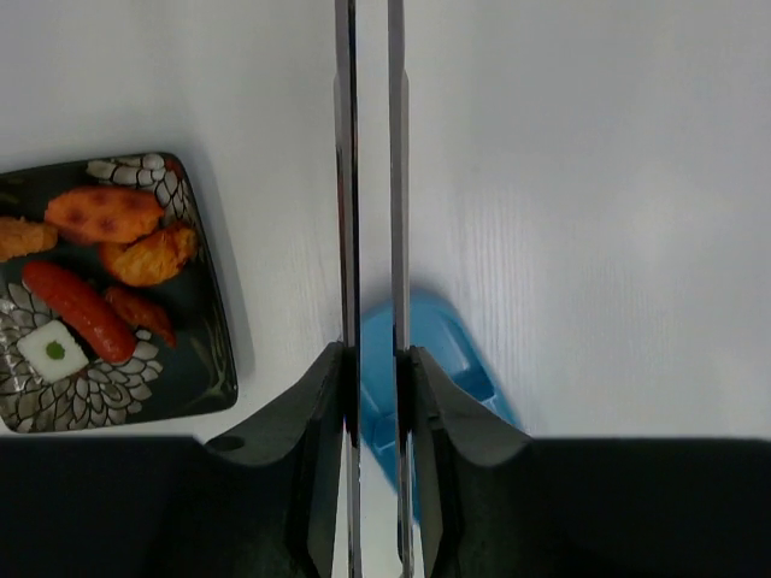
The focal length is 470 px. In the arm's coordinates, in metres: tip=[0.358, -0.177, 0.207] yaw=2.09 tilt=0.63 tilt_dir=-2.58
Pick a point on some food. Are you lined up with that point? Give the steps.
Food: pixel (49, 348)
Spot straight below the gripper: (393, 258)
Error right in the image ≈ -0.248 m
Error up in the image ≈ -0.067 m
Image right, in the arm's axes = (cos(yaw), sin(yaw)) = (cos(2.09), sin(2.09)) = (-0.496, 0.868)
Image up, in the arm's axes = (-sin(yaw), cos(yaw)) = (-0.868, -0.496)
Move = error right × image right + error up × image up = -0.248 × (-0.496, 0.868) + (-0.067) × (-0.868, -0.496) = (0.181, -0.182) m
New position = tip + move = (0.358, -0.177) + (0.181, -0.182) = (0.539, -0.359) m
Distance to move = √(0.181² + (-0.182)²) = 0.257 m
Lined up (within 0.02 m)? 0.257 ≥ 0.02, so no
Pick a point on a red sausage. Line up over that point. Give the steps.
Red sausage: pixel (60, 288)
Spot straight below the gripper: (393, 258)
Error right in the image ≈ -0.232 m
Error up in the image ≈ -0.022 m
Image right, in the arm's axes = (cos(yaw), sin(yaw)) = (cos(2.09), sin(2.09)) = (-0.496, 0.868)
Image up, in the arm's axes = (-sin(yaw), cos(yaw)) = (-0.868, -0.496)
Move = error right × image right + error up × image up = -0.232 × (-0.496, 0.868) + (-0.022) × (-0.868, -0.496) = (0.134, -0.190) m
New position = tip + move = (0.358, -0.177) + (0.134, -0.190) = (0.492, -0.367) m
Distance to move = √(0.134² + (-0.190)²) = 0.232 m
Lined up to begin with (within 0.02 m)? 0.232 ≥ 0.02, so no
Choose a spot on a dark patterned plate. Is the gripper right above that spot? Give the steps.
Dark patterned plate: pixel (164, 382)
Spot straight below the gripper: (393, 258)
Error right in the image ≈ -0.175 m
Error up in the image ≈ -0.099 m
Image right, in the arm's axes = (cos(yaw), sin(yaw)) = (cos(2.09), sin(2.09)) = (-0.496, 0.868)
Image up, in the arm's axes = (-sin(yaw), cos(yaw)) = (-0.868, -0.496)
Move = error right × image right + error up × image up = -0.175 × (-0.496, 0.868) + (-0.099) × (-0.868, -0.496) = (0.173, -0.103) m
New position = tip + move = (0.358, -0.177) + (0.173, -0.103) = (0.531, -0.280) m
Distance to move = √(0.173² + (-0.103)²) = 0.201 m
Lined up (within 0.02 m)? 0.201 ≥ 0.02, so no
